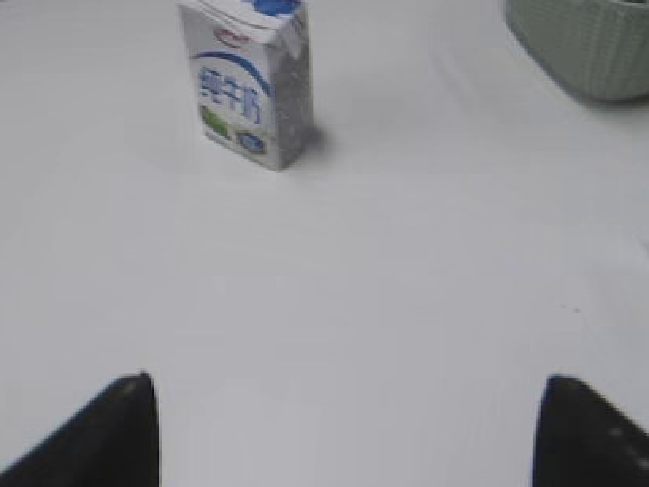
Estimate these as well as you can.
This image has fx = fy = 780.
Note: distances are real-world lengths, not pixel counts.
The estimated distance from pixel (346, 384) to pixel (276, 208) is 11.7 cm.
The additional distance from the camera to pixel (30, 48), beyond pixel (346, 384), is 13.9 cm.
The camera is separated from pixel (524, 151) by 47.9 cm.
The straight-line distance between pixel (524, 151) and pixel (551, 314) is 11.3 cm.
Of pixel (364, 207) and pixel (110, 394), the one sitting further away is pixel (364, 207).
From pixel (30, 48) to pixel (110, 394) it is 48.3 cm.
